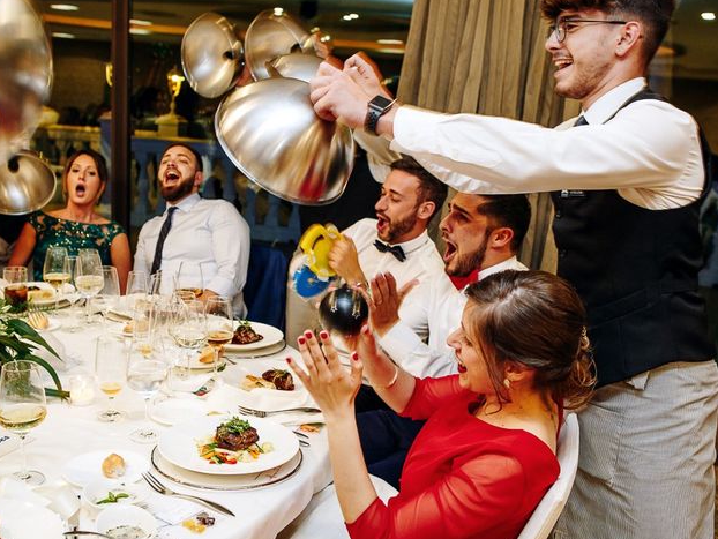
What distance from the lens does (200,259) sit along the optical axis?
3.37 meters

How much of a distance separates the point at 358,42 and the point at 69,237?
5.83 feet

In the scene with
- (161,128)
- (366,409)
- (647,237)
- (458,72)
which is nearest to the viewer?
(647,237)

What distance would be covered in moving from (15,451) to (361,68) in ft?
3.20

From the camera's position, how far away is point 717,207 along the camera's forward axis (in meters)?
3.44

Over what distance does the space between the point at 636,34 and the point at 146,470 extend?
4.21 feet

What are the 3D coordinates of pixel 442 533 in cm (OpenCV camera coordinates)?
(13, 42, 110)

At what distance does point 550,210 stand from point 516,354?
5.90ft

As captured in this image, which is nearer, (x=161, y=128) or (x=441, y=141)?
(x=441, y=141)

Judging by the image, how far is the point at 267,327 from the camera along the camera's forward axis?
227cm

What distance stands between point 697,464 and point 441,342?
0.83 m

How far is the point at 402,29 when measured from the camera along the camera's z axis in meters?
3.54

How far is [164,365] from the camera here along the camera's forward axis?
4.63 ft

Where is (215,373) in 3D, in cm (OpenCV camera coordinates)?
(-35, 25, 169)

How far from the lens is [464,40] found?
9.85 ft

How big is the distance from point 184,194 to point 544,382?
2563mm

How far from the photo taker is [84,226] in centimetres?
335

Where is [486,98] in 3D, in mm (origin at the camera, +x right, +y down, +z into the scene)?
(549, -736, 3001)

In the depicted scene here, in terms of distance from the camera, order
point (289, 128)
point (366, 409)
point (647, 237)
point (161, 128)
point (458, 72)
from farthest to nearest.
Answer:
point (161, 128) → point (458, 72) → point (366, 409) → point (647, 237) → point (289, 128)

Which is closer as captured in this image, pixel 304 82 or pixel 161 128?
pixel 304 82

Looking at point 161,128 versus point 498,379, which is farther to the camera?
point 161,128

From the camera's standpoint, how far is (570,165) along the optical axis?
126 centimetres

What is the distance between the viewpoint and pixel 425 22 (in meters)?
3.14
